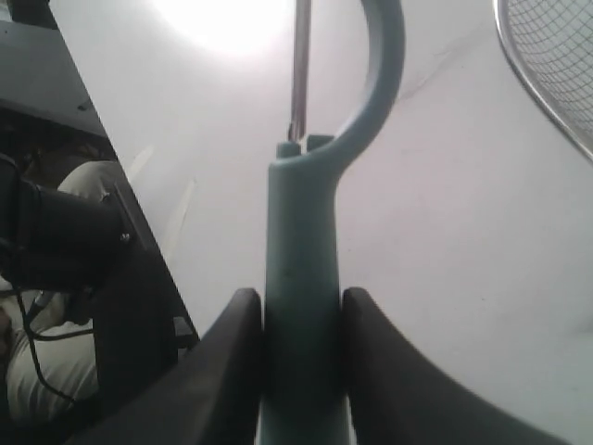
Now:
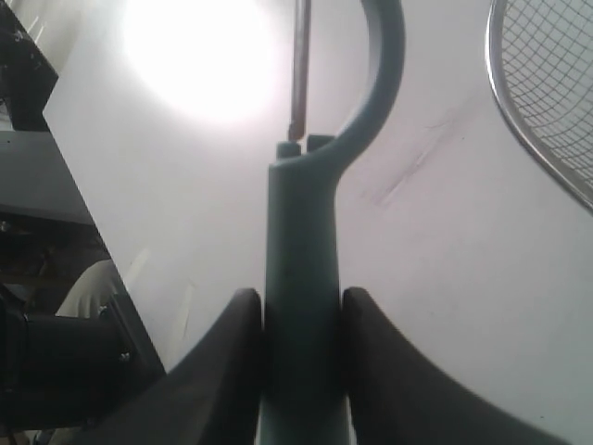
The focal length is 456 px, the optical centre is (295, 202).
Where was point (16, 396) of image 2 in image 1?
[24, 253]
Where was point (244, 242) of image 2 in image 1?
[247, 146]
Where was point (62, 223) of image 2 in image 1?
[54, 125]
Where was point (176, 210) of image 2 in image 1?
[184, 112]
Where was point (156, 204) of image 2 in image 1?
[164, 105]
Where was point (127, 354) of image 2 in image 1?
[127, 235]
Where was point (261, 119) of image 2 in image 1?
[277, 33]
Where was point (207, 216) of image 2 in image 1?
[214, 120]
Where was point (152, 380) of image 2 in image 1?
[148, 258]
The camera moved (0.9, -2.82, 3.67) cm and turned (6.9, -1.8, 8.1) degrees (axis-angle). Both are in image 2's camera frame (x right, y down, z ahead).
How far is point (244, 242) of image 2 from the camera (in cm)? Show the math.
Same point in image 1: (247, 146)
Lens distortion: small
Corrected for the turn = (247, 146) rotated by (-6.9, 1.8, -8.1) degrees = (258, 207)
Parallax in y = 207 - 242 = -35 px
Pixels from centre = 207 - 202 = 5 px
Depth = (focal length × move down - pixels from centre × move ahead) / parallax = (456 × (-2.82) - 5 × 3.67) / (-35) = (-1285.92 - 18.35) / (-35) = -1304.27 / (-35) = 37.3 cm
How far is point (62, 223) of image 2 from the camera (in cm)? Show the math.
Same point in image 1: (54, 125)
Lens distortion: small
Corrected for the turn = (54, 125) rotated by (-6.9, 1.8, -8.1) degrees = (70, 214)
Parallax in y = 214 - 223 = -9 px, too small to triangulate
Depth by eye ≈ 157.9 cm
